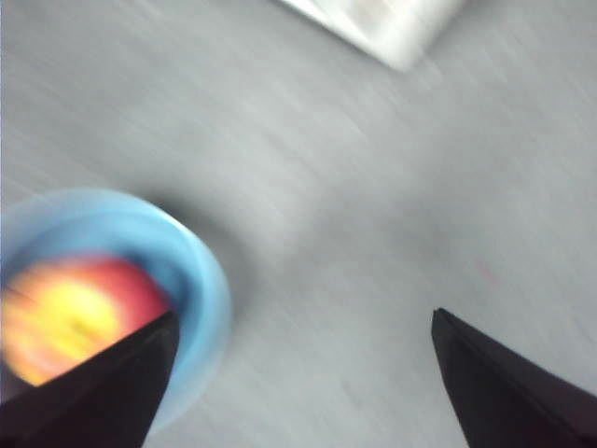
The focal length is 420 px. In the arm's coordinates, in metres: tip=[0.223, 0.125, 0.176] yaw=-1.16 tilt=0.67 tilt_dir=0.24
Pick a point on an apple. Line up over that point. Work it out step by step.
Apple: at (71, 307)
Where the gripper would land: (272, 335)
Error right in the image ≈ -0.097 m
Error up in the image ≈ 0.010 m
Image right, in the arm's axes = (cos(yaw), sin(yaw)) = (cos(-1.16), sin(-1.16)) = (0.399, -0.917)
Image up, in the arm's axes = (-sin(yaw), cos(yaw)) = (0.917, 0.399)
Move = error right · image right + error up · image up = -0.097 · (0.399, -0.917) + 0.010 · (0.917, 0.399) = (-0.030, 0.093) m
Target = tip + move = (0.223, 0.125) + (-0.030, 0.093) = (0.193, 0.218) m
Distance to move = √((-0.030)² + 0.093²) = 0.098 m
Lined up before moving (within 0.02 m)? 0.098 ≥ 0.02, so no
